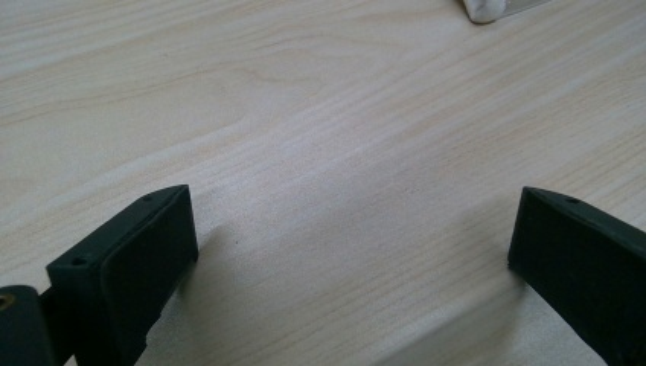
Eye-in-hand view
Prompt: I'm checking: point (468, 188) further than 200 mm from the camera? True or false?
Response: False.

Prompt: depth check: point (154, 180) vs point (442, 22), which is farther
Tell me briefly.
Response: Between point (154, 180) and point (442, 22), the more distant from the lens is point (442, 22).

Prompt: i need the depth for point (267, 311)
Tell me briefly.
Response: The camera is separated from point (267, 311) by 94 mm.

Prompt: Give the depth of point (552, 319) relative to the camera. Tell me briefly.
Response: From the lens, point (552, 319) is about 93 mm away.

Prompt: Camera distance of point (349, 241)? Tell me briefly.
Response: The distance between the lens and point (349, 241) is 102 mm.

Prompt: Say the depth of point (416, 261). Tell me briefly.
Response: Point (416, 261) has a depth from the camera of 100 mm.

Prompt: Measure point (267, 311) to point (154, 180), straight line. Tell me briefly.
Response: Measured point to point, point (267, 311) and point (154, 180) are 58 mm apart.

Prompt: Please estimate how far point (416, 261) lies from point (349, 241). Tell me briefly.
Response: Between point (416, 261) and point (349, 241), the distance is 21 mm.

